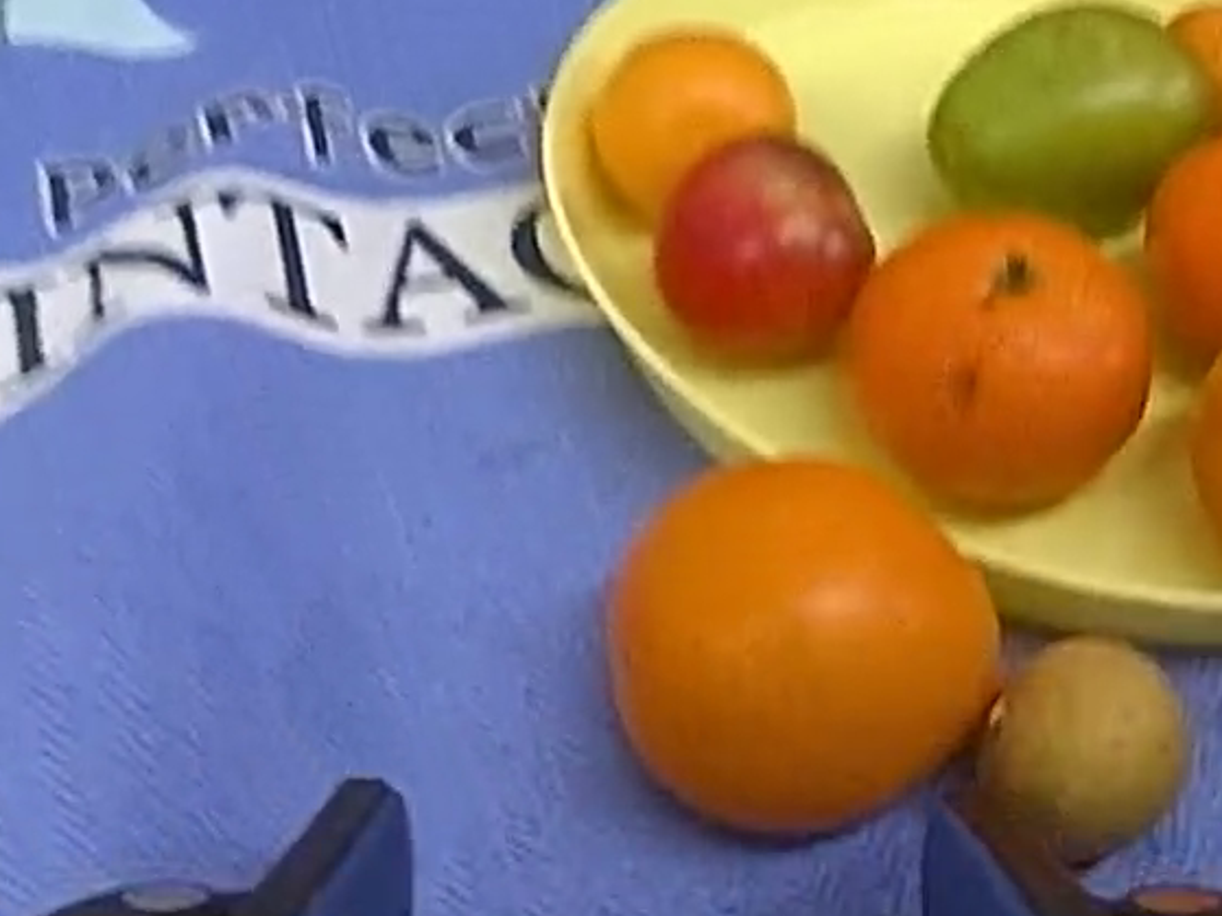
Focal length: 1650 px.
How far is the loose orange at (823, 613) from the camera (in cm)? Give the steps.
True size ≈ 4.4 cm
Edge pixels: (653, 784), (925, 512)
Size in the image = √((925 - 653)² + (784 - 512)²) = 385 px
Depth = focal length × true size / size in the image = 1650 × 4.4 / 385 = 18.9 cm
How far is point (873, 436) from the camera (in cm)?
23.1
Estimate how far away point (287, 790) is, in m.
0.196
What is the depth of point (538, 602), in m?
0.218
